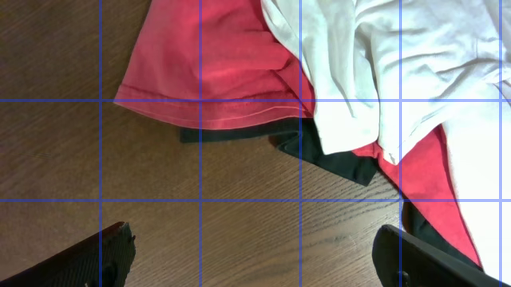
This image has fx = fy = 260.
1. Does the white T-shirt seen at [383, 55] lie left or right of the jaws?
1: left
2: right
2
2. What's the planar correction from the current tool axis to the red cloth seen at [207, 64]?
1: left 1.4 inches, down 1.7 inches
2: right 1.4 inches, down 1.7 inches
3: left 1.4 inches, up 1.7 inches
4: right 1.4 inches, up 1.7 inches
3
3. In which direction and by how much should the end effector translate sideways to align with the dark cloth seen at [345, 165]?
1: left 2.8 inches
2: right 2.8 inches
2
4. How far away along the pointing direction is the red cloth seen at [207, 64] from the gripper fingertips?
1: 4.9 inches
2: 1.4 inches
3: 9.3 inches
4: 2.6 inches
1
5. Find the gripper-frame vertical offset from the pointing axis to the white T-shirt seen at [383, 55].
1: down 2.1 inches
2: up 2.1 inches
2
